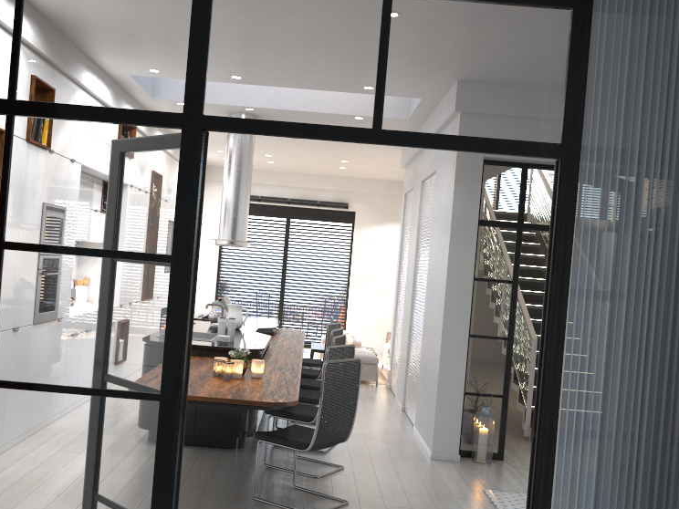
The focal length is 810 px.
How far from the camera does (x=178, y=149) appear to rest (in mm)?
2967

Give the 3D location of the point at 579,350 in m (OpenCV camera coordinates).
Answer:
(0.80, 0.32, 2.73)

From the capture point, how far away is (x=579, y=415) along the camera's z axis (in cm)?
274

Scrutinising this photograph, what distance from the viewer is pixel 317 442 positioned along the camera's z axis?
5.29 m

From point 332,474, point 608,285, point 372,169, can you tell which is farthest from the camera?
point 372,169

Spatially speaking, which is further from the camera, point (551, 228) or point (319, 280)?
point (319, 280)

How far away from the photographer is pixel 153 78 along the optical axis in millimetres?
2965

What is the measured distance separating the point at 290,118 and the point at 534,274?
8.87m

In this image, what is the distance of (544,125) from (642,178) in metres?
0.43

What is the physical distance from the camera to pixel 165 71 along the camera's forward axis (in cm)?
297

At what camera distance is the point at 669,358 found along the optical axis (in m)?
2.77

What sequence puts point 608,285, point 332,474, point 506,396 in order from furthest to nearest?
point 506,396
point 332,474
point 608,285

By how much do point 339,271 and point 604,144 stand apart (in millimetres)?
13018

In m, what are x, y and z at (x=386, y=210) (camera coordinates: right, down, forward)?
(0.90, -0.85, 15.58)

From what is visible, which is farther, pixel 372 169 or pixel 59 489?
pixel 372 169

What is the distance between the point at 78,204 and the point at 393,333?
28.0 ft

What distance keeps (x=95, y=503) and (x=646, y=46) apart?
8.29ft

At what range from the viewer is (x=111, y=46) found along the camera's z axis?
9.72ft

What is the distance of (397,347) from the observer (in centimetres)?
1079

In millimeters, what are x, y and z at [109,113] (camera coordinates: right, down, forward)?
(-844, -518, 2947)

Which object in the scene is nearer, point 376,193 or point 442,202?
point 442,202

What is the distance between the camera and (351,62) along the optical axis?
9.81ft

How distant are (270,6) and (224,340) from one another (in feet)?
14.3
